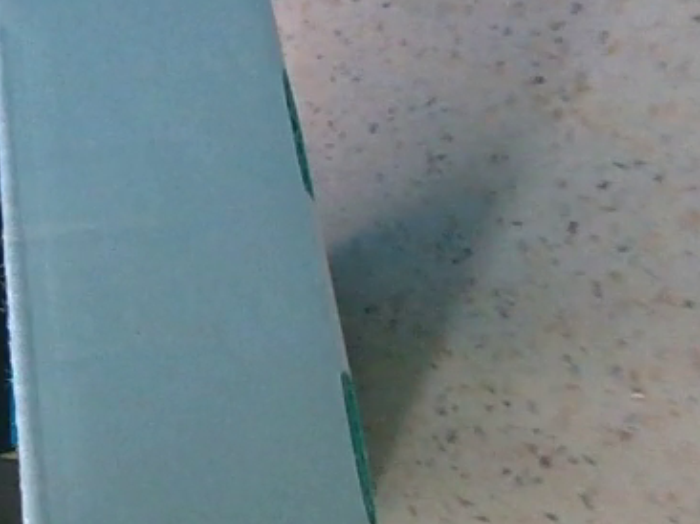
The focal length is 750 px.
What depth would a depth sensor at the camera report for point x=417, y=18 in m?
0.206 meters
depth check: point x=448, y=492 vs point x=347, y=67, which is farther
Point x=347, y=67
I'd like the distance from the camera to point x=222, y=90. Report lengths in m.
0.116 meters
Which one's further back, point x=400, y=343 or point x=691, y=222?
Point x=400, y=343
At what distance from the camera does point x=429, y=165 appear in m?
0.200 meters
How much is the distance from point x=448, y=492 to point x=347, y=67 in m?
0.128 meters
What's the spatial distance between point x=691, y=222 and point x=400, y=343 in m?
0.085 meters
